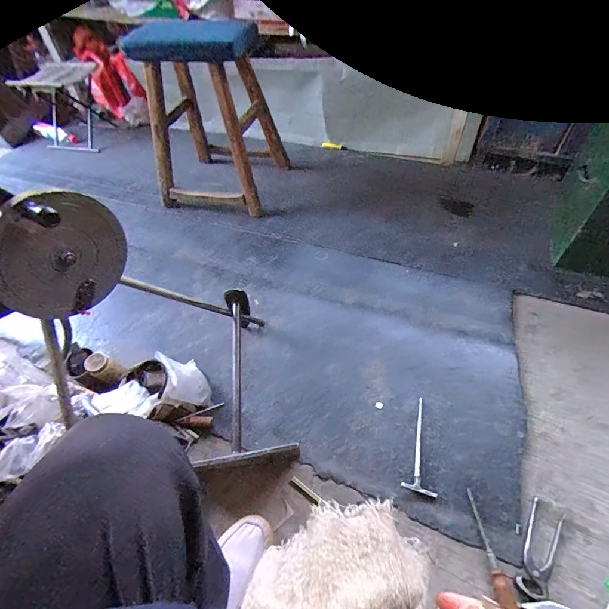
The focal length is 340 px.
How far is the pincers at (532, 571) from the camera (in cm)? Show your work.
Opposite edges: (541, 499), (522, 594)
Actual size ≈ 16.8 cm
Apparent size = √((541 − 522)² + (594 − 499)²) = 97 px
Depth = focal length × actual size ÷ apparent size = 340 × 16.8 ÷ 97 = 58.9 cm
